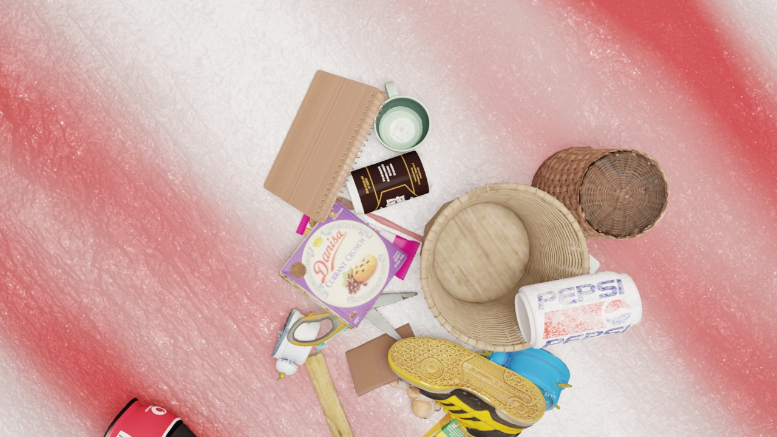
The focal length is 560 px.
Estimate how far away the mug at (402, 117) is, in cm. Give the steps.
Edge pixels: (393, 81), (393, 151)
True span ≈ 10.8 cm
Apparent span = 151 - 81 = 70 px
Depth = focal length × true span / apparent span = 560 × 10.8 / 70 = 86.4 cm
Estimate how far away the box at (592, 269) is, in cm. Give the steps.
Edge pixels: (591, 255), (520, 329)
True span ≈ 16.8 cm
Apparent span = √((591 - 520)² + (329 - 255)²) = 103 px
Depth = focal length × true span / apparent span = 560 × 16.8 / 103 = 91.3 cm
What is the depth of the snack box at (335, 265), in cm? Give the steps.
Edge pixels: (305, 237), (382, 293)
True span ≈ 14.8 cm
Apparent span = √((382 - 305)² + (293 - 237)²) = 95 px
Depth = focal length × true span / apparent span = 560 × 14.8 / 95 = 87.2 cm
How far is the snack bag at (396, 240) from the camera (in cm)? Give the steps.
Edge pixels: (302, 216), (411, 264)
True span ≈ 19.7 cm
Apparent span = √((411 - 302)² + (264 - 216)²) = 119 px
Depth = focal length × true span / apparent span = 560 × 19.7 / 119 = 92.7 cm
